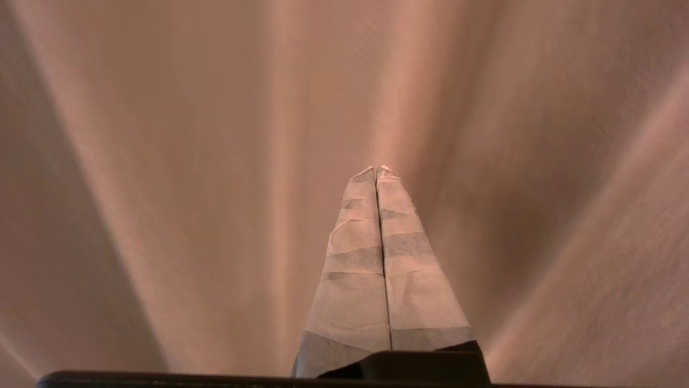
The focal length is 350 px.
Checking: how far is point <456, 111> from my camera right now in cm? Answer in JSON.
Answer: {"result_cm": 35.3}
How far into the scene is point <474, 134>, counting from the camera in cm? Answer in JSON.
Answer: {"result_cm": 35.6}
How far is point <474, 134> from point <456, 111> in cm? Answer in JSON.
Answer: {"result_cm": 3.1}
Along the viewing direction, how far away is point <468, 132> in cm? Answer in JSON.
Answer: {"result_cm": 35.7}
